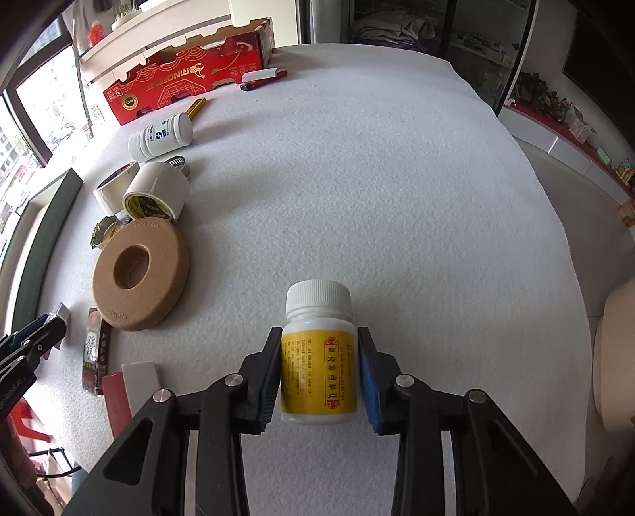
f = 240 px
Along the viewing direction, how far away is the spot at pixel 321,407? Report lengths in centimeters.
8
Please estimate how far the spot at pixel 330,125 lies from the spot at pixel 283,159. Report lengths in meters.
0.07
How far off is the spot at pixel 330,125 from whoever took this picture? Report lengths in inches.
8
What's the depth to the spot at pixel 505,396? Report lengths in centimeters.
11
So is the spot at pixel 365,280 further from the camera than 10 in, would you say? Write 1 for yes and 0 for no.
0
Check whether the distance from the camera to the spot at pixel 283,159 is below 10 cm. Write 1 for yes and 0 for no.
0
